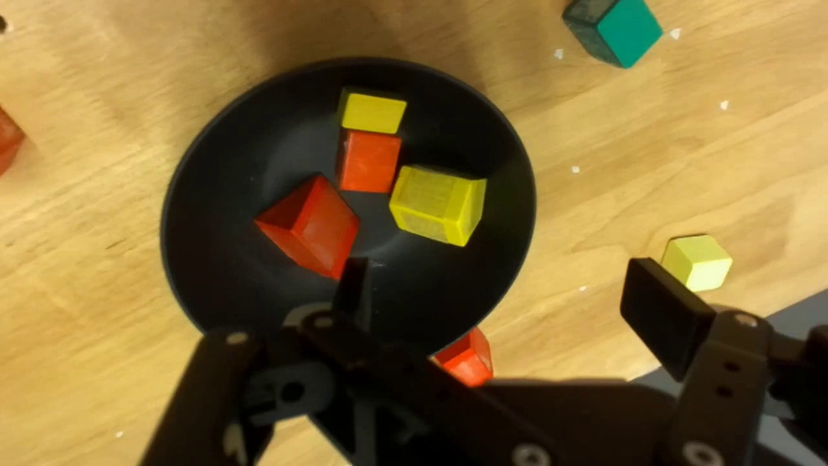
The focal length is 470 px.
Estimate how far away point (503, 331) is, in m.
0.38
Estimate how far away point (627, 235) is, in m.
0.35
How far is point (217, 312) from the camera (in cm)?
23.4
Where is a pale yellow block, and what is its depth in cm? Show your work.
Location: (698, 262)
Endpoints: (672, 238), (723, 282)
Apparent size = sqrt((723 - 672)^2 + (282 - 238)^2) = 67 px
True size ≈ 5.0 cm
Distance from the camera = focal length * true size / apparent size = 470 * 5.0 / 67 = 35.1 cm
